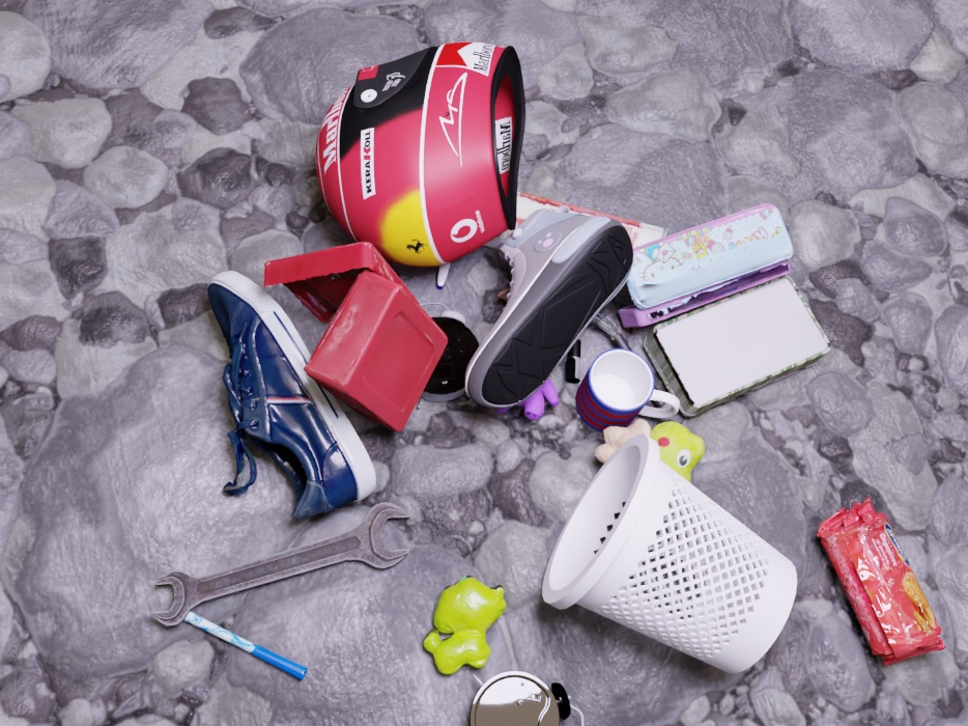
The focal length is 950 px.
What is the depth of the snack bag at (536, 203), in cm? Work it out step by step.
Opposite edges: (516, 208), (664, 235)
Actual size parallel to the image plane ~ 18.6 cm
Size in pixels = sqrt((664 - 516)**2 + (235 - 208)**2) = 150 px
Depth = focal length * actual size / size in pixels = 950 * 18.6 / 150 = 117.8 cm
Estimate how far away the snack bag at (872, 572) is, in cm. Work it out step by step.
Opposite edges: (843, 508), (914, 657)
Actual size parallel to the image plane ~ 18.1 cm
Size in pixels = sqrt((914 - 843)**2 + (657 - 508)**2) = 165 px
Depth = focal length * actual size / size in pixels = 950 * 18.1 / 165 = 104.2 cm
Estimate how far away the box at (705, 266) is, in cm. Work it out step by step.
Opposite edges: (618, 311), (792, 247)
Actual size parallel to the image plane ~ 22.1 cm
Size in pixels = sqrt((792 - 618)**2 + (311 - 247)**2) = 185 px
Depth = focal length * actual size / size in pixels = 950 * 22.1 / 185 = 113.5 cm
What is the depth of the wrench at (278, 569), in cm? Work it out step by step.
Opposite edges: (153, 613), (381, 536)
Actual size parallel to the image plane ~ 25.0 cm
Size in pixels = sqrt((381 - 153)**2 + (613 - 536)**2) = 241 px
Depth = focal length * actual size / size in pixels = 950 * 25.0 / 241 = 98.5 cm
